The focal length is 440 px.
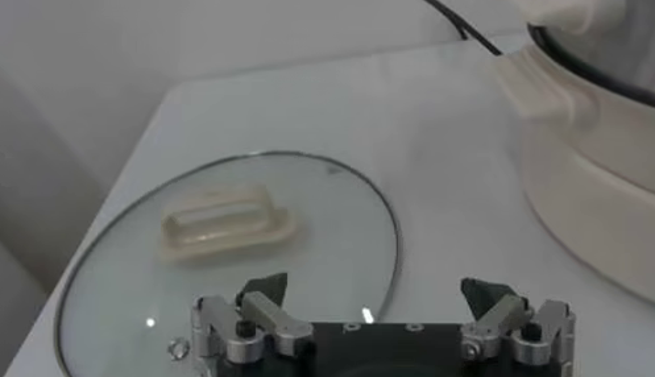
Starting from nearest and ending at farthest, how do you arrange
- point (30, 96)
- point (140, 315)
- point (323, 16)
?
point (140, 315), point (323, 16), point (30, 96)

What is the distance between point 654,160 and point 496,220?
0.150 meters

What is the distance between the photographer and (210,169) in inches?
19.16

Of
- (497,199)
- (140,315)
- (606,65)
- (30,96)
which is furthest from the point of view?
(30,96)

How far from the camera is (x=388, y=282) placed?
0.339 metres

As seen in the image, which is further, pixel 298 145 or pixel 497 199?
pixel 298 145

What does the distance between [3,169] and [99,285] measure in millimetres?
534

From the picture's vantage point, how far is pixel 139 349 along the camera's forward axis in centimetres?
32.9

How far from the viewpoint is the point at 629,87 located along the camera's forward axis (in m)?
0.229

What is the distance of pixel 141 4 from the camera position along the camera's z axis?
0.602 meters

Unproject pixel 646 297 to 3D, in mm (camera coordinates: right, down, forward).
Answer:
(221, 75, 287)

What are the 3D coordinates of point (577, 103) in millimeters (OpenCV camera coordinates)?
(152, -51, 252)

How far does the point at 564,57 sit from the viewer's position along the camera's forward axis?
0.874 ft

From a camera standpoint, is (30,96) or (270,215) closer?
(270,215)

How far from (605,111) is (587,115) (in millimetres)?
11

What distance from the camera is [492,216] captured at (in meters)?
0.377

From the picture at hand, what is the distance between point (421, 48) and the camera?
25.44 inches

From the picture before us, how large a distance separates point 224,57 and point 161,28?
3.67 inches

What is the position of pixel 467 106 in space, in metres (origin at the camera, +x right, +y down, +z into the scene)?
(0.169, -0.099, 0.513)

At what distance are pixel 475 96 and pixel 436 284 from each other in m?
0.284

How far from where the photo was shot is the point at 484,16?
2.050ft

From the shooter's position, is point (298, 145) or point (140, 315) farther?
point (298, 145)

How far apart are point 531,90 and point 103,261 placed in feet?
1.262
